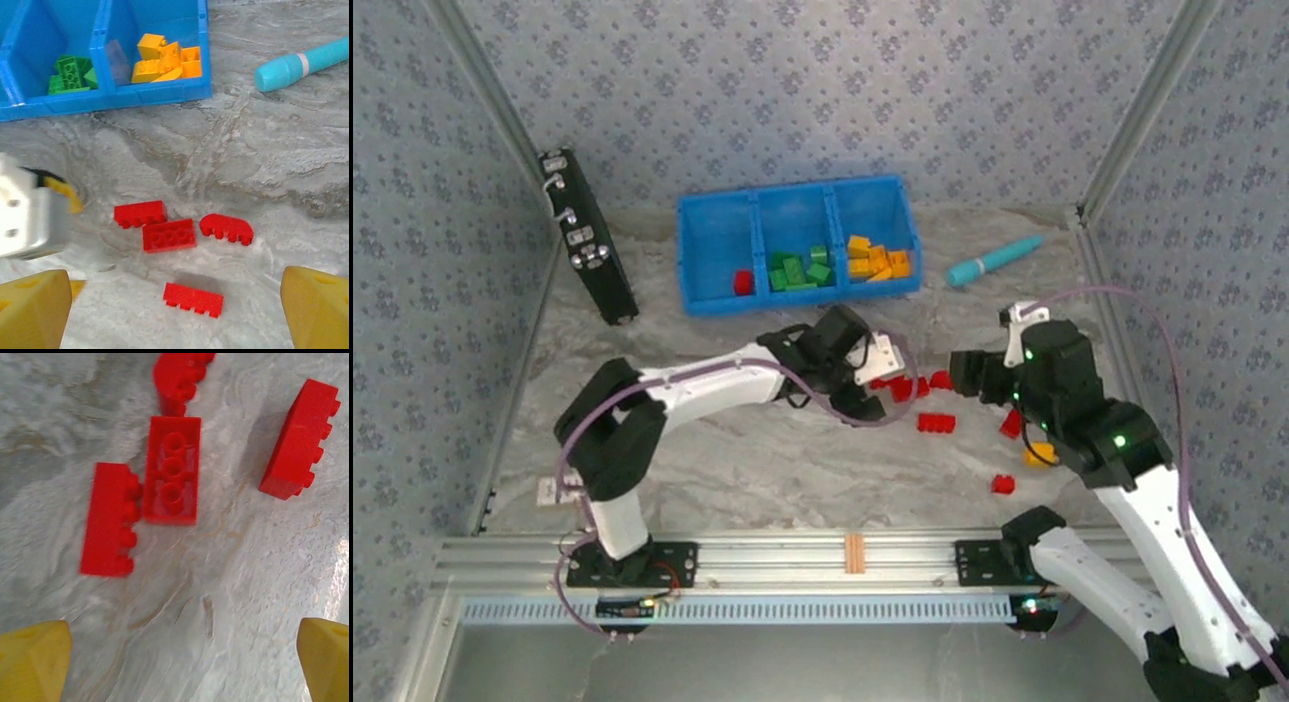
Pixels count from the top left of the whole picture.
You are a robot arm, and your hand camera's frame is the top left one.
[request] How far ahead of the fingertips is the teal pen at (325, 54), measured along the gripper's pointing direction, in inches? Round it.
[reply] Something like 15 in.
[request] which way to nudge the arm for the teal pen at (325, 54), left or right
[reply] Hmm, right.
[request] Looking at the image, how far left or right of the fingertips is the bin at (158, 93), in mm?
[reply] My estimate is 22 mm to the left.
